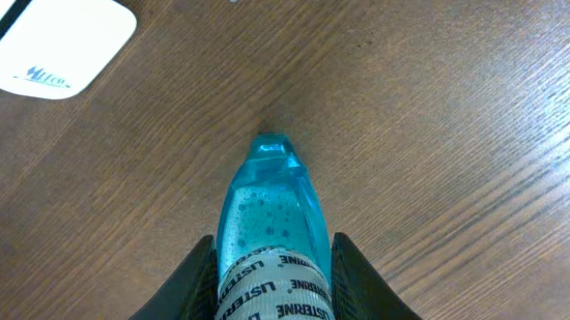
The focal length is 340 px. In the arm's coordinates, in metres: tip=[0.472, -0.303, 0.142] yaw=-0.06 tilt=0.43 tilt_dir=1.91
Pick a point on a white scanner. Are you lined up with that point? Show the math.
White scanner: pixel (39, 28)
Where the gripper would land: (275, 253)
Gap right in the picture: about -0.157 m
Gap up in the picture: about 0.088 m
Picture right, in the arm's axes = (cos(yaw), sin(yaw)) = (cos(-0.06), sin(-0.06)) = (0.998, -0.060)
Picture up, in the arm's axes = (-sin(yaw), cos(yaw)) = (0.060, 0.998)
Move = gap right * picture right + gap up * picture up = -0.157 * (0.998, -0.060) + 0.088 * (0.060, 0.998) = (-0.151, 0.097) m
New position = tip + move = (0.472, -0.303) + (-0.151, 0.097) = (0.321, -0.206) m
Length of the move = sqrt((-0.151)^2 + 0.097^2) = 0.179 m
Lined up (within 0.02 m)? 0.179 >= 0.02, so no
